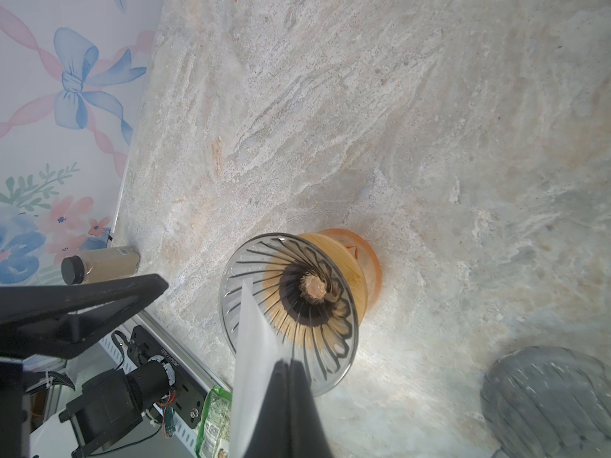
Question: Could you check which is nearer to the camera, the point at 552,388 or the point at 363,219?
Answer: the point at 552,388

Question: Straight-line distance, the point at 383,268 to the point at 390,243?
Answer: 1.1 inches

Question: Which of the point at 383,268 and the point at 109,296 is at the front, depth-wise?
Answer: the point at 109,296

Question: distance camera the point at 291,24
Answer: 13.0 inches

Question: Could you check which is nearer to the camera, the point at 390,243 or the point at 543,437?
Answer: the point at 543,437

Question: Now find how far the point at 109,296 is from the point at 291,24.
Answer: 14.1 inches

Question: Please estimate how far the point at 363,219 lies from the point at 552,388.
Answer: 7.9 inches

